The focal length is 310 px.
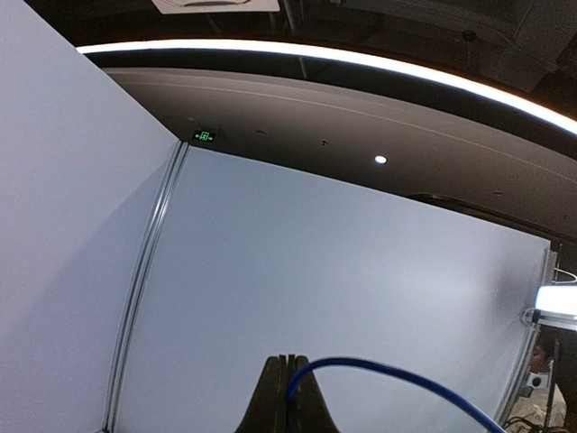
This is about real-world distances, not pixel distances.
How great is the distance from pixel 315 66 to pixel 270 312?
7.099ft

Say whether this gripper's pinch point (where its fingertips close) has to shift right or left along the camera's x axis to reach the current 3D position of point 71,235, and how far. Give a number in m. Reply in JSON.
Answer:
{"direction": "left", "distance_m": 0.451}

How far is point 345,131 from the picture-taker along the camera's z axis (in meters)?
2.736

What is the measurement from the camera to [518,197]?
2639mm

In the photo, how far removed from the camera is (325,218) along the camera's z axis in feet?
2.435

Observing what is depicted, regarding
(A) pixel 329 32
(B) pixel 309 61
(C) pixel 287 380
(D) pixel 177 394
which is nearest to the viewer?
(C) pixel 287 380

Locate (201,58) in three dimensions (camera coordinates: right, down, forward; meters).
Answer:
(-0.785, -1.435, 2.550)

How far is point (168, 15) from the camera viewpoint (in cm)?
221.8

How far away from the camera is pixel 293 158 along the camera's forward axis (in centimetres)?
371.4

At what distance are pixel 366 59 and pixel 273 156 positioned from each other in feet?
7.339

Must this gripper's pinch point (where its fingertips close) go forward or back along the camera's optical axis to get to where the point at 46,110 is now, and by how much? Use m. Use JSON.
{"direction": "forward", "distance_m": 0.315}

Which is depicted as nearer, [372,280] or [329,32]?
[372,280]

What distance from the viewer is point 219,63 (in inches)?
98.08

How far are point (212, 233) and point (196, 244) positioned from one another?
0.179ft

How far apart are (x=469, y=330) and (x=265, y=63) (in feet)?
8.004

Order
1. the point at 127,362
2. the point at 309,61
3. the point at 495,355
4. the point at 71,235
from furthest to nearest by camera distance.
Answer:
1. the point at 309,61
2. the point at 127,362
3. the point at 495,355
4. the point at 71,235

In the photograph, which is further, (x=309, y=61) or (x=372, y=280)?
(x=309, y=61)

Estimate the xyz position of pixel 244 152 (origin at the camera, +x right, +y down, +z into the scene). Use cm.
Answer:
(-52.9, -77.9, 390.0)

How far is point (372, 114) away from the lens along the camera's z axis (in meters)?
2.354

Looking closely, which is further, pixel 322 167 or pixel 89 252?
pixel 322 167

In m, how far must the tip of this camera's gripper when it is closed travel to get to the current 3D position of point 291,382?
0.020

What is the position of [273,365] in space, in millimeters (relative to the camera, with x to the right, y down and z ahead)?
(-4, 46, 84)

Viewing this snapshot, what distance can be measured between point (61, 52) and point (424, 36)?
227.4 cm

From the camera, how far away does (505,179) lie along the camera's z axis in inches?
96.93

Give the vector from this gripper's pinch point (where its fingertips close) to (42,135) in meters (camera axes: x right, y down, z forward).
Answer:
(-0.432, -0.188, 0.323)

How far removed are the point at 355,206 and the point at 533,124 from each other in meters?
2.279

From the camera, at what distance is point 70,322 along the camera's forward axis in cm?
56.3
